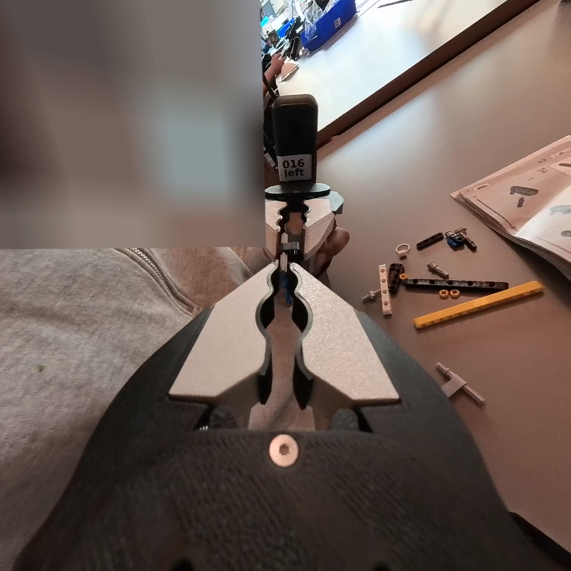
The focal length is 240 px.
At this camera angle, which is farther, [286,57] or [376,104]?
[286,57]

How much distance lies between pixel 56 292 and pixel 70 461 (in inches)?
3.85

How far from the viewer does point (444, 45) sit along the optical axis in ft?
1.728

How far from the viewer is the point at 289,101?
0.225 m

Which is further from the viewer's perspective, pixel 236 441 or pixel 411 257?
pixel 411 257

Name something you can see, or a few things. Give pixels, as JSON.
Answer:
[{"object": "white pin", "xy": [283, 260]}]

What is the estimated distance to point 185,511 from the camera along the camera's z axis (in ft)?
0.137

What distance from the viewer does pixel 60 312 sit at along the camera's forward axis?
14.8cm

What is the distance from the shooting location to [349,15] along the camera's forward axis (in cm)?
138.0

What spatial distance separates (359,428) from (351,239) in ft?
1.125

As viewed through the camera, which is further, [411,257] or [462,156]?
[462,156]

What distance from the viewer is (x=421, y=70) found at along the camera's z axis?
0.551 metres

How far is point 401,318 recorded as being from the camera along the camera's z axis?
0.260 meters

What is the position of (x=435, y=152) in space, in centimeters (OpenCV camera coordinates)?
(23.9, -21.2, 38.2)

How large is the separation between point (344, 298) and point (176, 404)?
0.276 meters

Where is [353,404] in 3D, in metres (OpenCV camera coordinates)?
(0.018, 0.031, 0.063)

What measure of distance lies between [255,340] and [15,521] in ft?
0.495

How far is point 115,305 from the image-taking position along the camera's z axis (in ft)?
0.591
